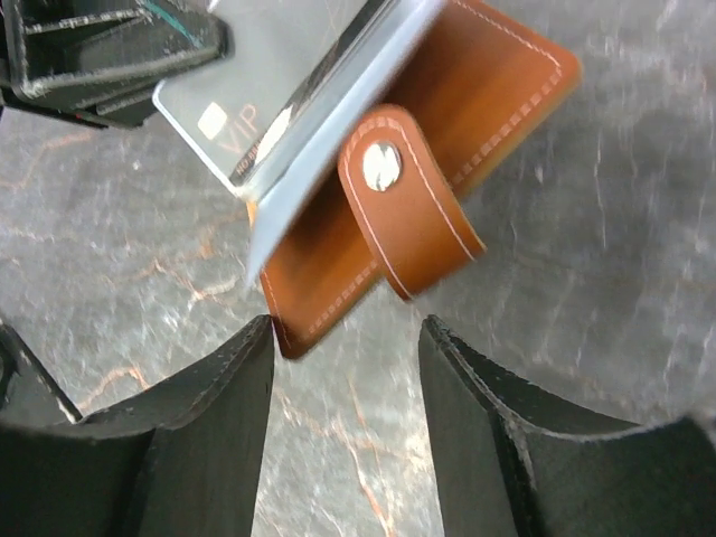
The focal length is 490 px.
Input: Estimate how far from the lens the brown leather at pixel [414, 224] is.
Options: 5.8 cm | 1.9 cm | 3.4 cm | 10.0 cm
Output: 10.0 cm
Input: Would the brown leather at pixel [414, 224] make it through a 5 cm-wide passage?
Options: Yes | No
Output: Yes
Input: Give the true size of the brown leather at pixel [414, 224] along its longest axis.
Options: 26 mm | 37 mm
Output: 37 mm
